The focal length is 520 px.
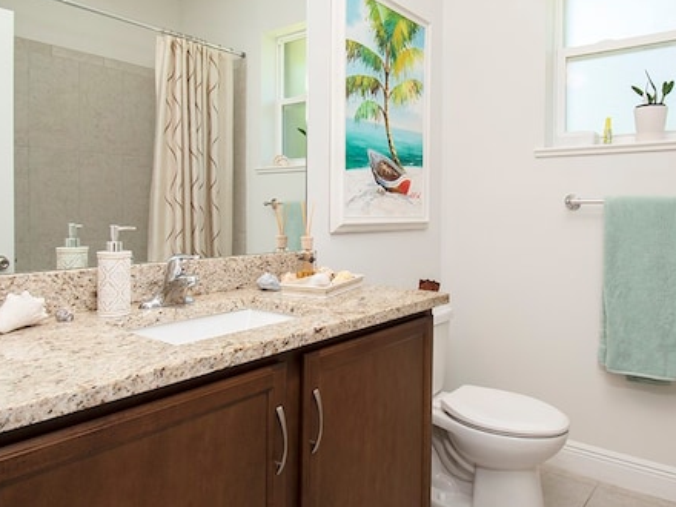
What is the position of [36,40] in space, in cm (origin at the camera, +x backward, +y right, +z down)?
(-121, -71, -50)

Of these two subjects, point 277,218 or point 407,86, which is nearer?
point 277,218

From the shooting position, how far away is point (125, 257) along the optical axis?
129 cm

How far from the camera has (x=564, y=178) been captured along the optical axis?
2255 millimetres

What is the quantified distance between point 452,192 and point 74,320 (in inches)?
74.1

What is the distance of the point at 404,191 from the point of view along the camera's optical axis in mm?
2343

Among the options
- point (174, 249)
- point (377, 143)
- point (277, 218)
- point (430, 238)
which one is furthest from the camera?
point (430, 238)

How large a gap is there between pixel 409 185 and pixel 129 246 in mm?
1332

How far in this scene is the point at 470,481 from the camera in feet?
6.87

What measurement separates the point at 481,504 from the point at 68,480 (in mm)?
1638

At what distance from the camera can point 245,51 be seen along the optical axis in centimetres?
169

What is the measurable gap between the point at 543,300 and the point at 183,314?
169cm

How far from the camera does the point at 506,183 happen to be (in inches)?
95.3

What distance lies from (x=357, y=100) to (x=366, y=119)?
0.09 meters

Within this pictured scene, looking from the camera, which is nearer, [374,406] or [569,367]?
[374,406]

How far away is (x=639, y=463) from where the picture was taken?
85.2 inches

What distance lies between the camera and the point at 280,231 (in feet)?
6.04

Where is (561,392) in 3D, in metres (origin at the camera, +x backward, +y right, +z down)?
(-2.35, 1.01, 0.62)

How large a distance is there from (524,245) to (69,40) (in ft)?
6.45

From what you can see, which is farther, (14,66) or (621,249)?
(621,249)

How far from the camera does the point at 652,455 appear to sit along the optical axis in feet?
7.03

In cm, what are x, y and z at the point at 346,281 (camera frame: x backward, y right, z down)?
(-166, 3, 9)

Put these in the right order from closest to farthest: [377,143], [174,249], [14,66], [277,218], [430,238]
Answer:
[14,66] → [174,249] → [277,218] → [377,143] → [430,238]
